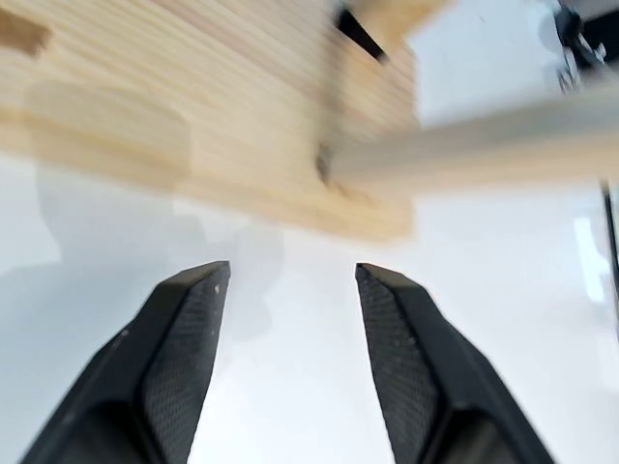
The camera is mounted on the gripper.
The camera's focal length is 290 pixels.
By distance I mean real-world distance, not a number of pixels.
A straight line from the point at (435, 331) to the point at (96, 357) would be 6.9 cm long.
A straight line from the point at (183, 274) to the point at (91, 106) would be 6.7 cm long.
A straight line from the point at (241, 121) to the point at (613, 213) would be 67.2 cm long.
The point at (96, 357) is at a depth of 5.9 cm.
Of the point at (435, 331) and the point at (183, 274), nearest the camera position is the point at (435, 331).
